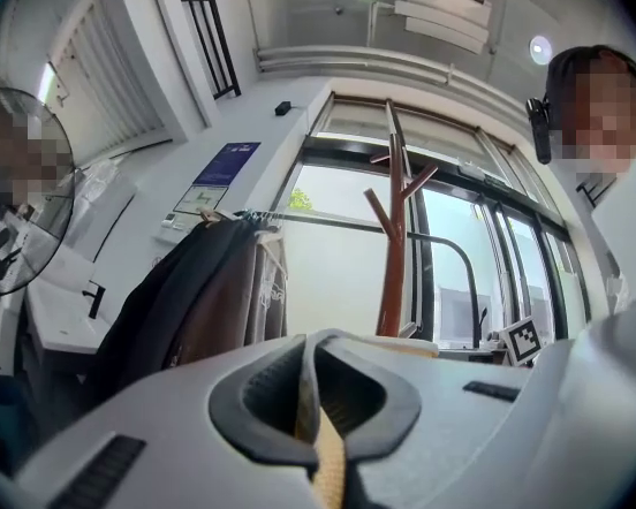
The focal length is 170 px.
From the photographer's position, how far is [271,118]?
1.210 metres

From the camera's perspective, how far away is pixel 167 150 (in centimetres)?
116.1

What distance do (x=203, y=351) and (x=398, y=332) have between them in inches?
12.43

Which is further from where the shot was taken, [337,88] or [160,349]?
[337,88]

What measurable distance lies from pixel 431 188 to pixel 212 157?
67.29 inches

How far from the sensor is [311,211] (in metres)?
1.199

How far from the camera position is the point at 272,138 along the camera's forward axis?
1.036 m

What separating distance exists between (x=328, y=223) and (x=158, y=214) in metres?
0.988

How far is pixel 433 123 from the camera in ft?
6.908

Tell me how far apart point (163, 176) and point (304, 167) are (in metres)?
1.166

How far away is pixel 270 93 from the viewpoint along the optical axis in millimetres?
1601

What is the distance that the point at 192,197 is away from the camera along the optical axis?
0.803 metres

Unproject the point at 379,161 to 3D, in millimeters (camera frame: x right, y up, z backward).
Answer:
(531, 781, -1336)

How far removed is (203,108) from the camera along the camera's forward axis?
1.139 metres

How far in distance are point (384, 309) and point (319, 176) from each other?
135.7 cm

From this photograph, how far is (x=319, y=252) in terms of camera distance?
1.058 meters

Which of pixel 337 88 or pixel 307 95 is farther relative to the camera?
pixel 337 88

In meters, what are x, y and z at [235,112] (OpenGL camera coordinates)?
(-0.835, 1.486, -1.376)

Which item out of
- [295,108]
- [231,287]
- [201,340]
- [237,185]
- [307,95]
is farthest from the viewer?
[307,95]

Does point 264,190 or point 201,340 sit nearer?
point 201,340

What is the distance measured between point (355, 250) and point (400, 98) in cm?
286.4

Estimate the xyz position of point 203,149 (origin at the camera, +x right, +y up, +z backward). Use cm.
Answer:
(-87.6, 81.8, -105.2)

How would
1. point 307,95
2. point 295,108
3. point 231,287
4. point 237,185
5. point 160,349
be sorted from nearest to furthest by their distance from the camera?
point 160,349
point 231,287
point 237,185
point 295,108
point 307,95
